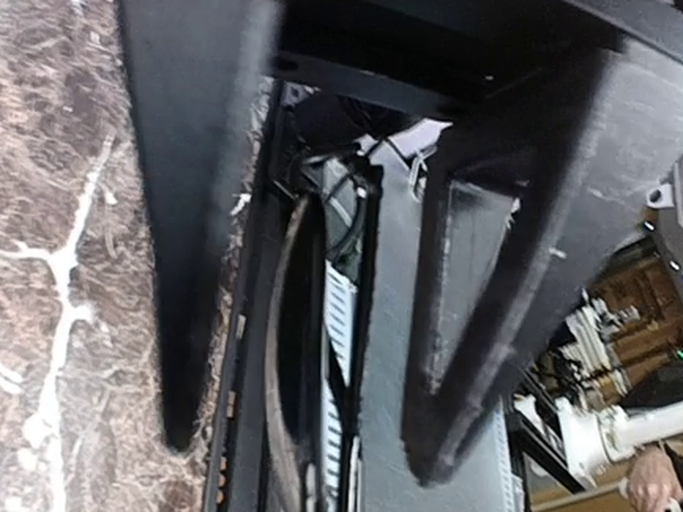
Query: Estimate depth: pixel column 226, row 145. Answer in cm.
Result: around 6.0 cm
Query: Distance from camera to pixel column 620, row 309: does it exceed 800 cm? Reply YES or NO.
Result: NO
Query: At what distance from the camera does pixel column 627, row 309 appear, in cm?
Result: around 479.6 cm
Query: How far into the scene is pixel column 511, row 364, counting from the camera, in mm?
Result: around 80 mm
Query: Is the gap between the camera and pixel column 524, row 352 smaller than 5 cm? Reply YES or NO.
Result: NO
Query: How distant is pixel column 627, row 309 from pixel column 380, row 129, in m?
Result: around 5.177 m
